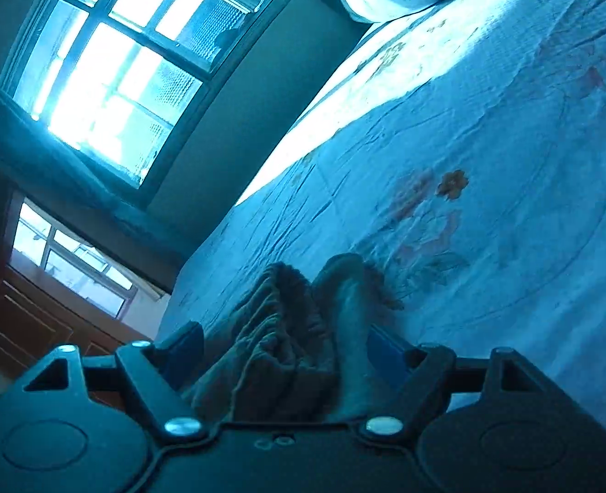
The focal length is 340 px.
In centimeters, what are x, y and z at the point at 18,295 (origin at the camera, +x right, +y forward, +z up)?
(-216.0, 192.0, -36.7)

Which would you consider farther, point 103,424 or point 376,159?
point 376,159

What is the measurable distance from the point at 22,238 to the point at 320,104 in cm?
442.5

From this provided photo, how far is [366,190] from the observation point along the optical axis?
382mm

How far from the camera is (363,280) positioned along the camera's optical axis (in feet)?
0.90

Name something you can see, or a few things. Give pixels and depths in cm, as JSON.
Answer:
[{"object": "wooden door", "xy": [32, 327], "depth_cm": 186.6}, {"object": "pants", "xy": [288, 341], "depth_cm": 25.6}]

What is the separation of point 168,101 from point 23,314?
1862 mm

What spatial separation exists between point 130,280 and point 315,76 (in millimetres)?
3287

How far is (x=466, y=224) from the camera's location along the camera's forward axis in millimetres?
217

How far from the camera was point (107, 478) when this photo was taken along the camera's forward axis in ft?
0.12

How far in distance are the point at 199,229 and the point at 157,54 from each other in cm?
106.5

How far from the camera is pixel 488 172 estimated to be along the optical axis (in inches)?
8.68

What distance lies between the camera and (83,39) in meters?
1.43

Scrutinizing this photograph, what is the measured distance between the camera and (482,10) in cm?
36.4

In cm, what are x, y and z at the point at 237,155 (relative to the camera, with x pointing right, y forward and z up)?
(-34.6, 175.1, 48.1)

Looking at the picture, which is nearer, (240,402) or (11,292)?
(240,402)

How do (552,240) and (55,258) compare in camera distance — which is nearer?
(552,240)

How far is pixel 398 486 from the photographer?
0.04m
